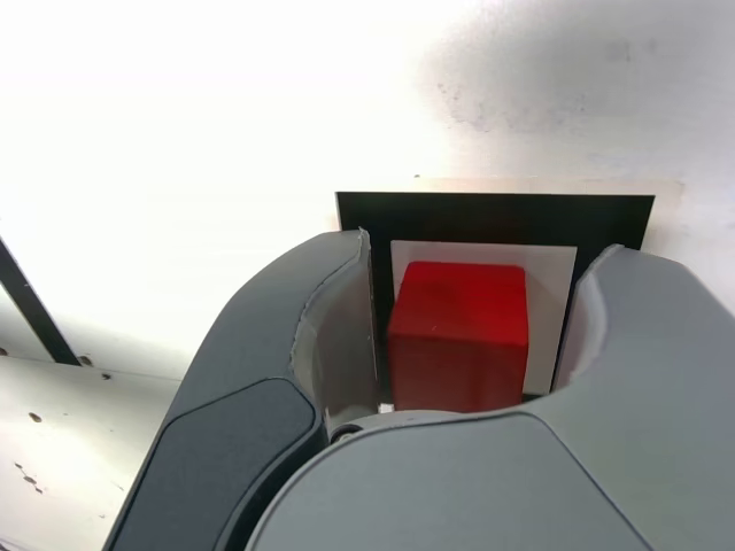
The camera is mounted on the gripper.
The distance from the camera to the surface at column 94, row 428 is 296 millimeters.
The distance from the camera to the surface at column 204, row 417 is 70 millimeters.
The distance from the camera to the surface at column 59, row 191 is 184 millimeters.
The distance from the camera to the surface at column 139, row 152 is 164 millimeters.
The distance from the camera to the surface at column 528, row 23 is 113 millimeters.
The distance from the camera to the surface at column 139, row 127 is 158 millimeters.
